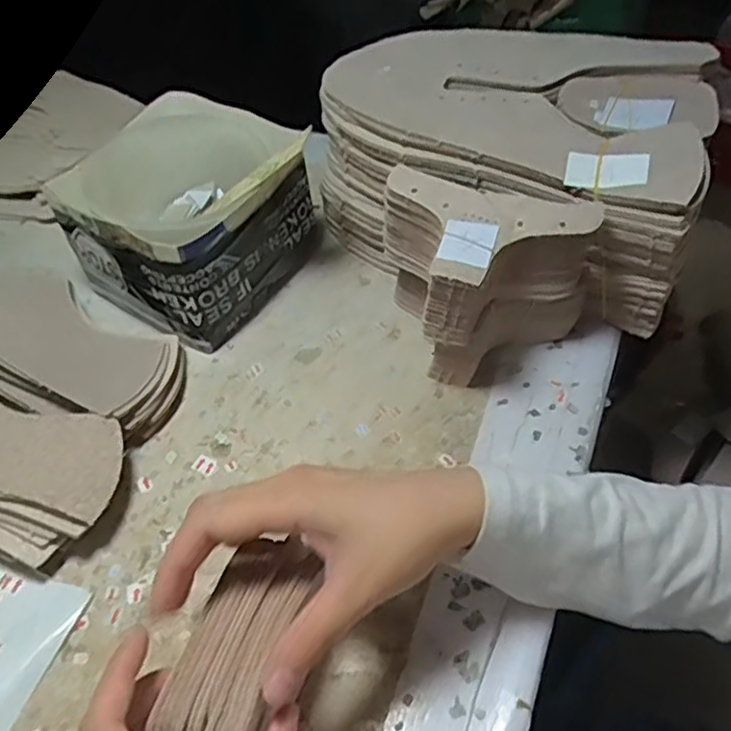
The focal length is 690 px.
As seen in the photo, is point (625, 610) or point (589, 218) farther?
point (589, 218)

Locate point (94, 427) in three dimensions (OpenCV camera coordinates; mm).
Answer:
(-159, 36, 406)

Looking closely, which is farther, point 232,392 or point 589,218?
point 232,392

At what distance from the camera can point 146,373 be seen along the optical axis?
435 millimetres

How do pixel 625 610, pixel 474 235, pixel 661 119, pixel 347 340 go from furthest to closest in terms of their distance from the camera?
pixel 347 340 → pixel 661 119 → pixel 474 235 → pixel 625 610

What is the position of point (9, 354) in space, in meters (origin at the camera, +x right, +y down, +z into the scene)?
(-0.226, -0.007, 0.439)

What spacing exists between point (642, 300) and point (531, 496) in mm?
199

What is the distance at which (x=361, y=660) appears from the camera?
0.345 m

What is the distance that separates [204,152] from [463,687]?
1.346ft

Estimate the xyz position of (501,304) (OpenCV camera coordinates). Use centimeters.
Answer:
(8.4, -3.8, 42.6)

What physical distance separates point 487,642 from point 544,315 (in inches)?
8.00

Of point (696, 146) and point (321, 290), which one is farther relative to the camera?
point (321, 290)

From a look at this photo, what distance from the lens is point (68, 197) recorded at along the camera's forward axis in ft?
1.467

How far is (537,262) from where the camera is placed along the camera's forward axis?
39.5 cm

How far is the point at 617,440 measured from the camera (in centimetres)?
66.3

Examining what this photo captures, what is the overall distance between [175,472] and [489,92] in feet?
1.049

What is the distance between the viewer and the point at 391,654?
0.346 m

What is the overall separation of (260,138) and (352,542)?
315mm

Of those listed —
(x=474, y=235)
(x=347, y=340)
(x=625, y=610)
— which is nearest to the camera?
(x=625, y=610)

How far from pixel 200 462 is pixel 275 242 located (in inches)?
6.37

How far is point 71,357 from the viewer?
44.4cm

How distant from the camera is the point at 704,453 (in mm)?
645

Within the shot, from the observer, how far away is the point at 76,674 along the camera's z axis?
0.354 metres
